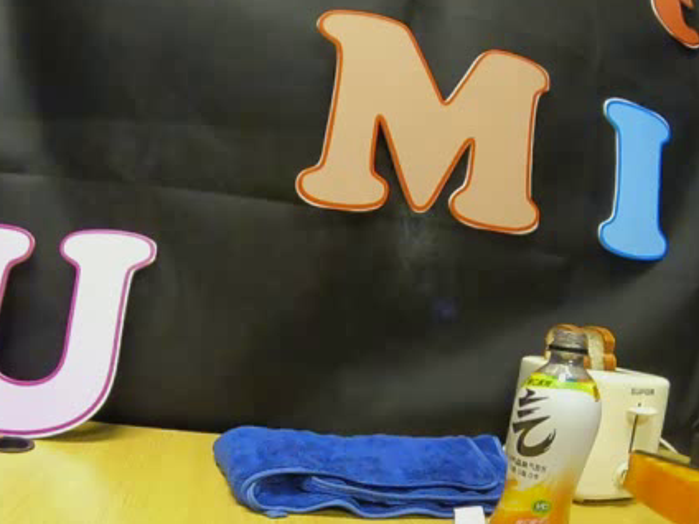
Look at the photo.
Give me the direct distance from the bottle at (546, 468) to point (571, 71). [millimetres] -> 802 millimetres or so.
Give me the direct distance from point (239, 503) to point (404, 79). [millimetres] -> 653 millimetres or so.
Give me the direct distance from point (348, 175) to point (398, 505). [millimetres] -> 469 millimetres or so.
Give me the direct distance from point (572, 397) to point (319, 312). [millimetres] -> 441 millimetres or so.
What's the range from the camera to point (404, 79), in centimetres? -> 72.3 centimetres from the camera.
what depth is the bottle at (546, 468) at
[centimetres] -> I'd estimate 34.2 centimetres.
